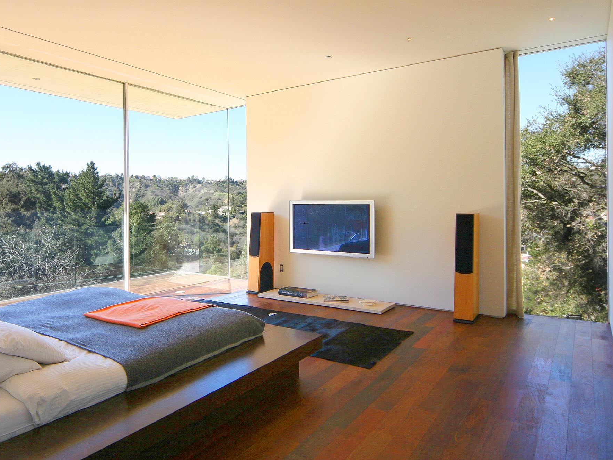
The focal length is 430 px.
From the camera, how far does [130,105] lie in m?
5.51

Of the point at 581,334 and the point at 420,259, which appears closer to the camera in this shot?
the point at 581,334

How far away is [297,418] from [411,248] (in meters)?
2.94

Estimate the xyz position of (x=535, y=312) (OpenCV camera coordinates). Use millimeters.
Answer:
(2518, 905, 4810)

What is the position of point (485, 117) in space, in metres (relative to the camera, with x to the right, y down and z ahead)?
(1.85, -1.16, 4.50)

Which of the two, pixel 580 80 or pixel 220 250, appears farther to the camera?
pixel 220 250

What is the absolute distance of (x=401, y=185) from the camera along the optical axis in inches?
198

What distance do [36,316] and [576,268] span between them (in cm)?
502

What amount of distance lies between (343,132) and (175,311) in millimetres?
3349

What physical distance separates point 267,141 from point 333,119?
1.07 m

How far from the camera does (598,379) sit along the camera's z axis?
295 cm

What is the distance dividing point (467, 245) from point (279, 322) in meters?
2.04

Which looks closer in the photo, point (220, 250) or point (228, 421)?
point (228, 421)

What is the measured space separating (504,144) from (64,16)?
4.22m

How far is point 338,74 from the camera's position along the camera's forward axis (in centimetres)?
524

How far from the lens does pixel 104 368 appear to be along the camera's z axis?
79.8 inches

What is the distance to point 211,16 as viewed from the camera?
360cm

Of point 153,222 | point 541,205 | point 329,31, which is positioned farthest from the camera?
point 153,222

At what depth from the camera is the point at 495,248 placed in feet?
14.8

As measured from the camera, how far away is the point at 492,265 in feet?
14.9

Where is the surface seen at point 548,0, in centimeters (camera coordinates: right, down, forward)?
(187, -177, 338)

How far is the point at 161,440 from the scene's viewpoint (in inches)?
75.7

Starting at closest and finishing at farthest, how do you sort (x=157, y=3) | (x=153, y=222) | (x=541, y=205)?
(x=157, y=3) → (x=541, y=205) → (x=153, y=222)
